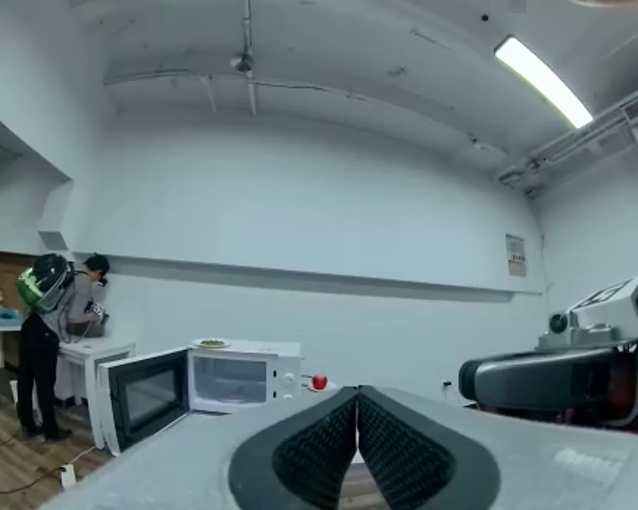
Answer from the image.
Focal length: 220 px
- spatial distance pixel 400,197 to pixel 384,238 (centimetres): 50
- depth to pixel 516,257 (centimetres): 220
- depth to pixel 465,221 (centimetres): 219
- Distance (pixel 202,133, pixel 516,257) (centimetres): 394
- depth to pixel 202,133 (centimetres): 206
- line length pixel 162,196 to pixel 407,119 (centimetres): 248
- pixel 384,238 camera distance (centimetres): 201
